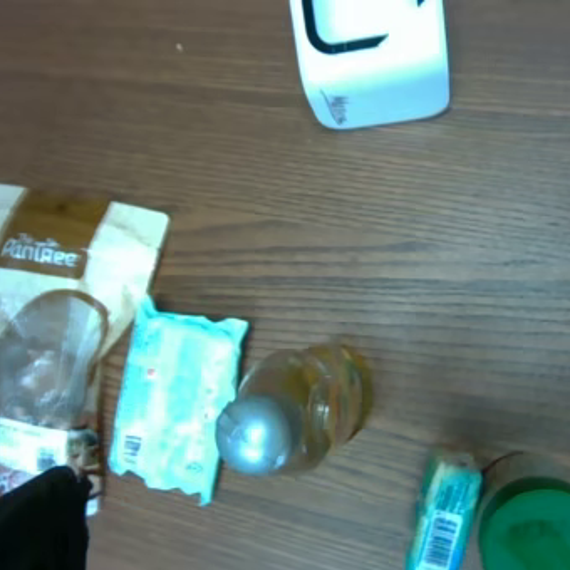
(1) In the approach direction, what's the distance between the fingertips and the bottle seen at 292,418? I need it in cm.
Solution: 10.8 centimeters.
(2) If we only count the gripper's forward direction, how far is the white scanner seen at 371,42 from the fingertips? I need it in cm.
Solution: 27.6 centimeters.
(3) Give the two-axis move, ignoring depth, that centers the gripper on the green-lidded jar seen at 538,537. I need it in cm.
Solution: 8.8 centimeters right, 14.5 centimeters down.
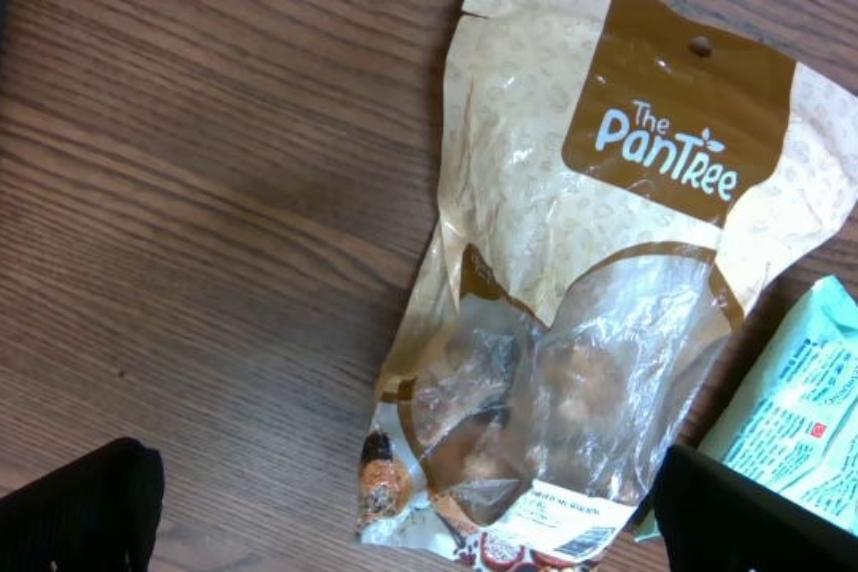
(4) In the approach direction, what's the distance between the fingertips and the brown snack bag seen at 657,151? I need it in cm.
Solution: 9.0 centimeters.
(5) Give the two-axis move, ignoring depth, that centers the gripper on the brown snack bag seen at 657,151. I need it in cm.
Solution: 8.0 centimeters right, 4.0 centimeters up.
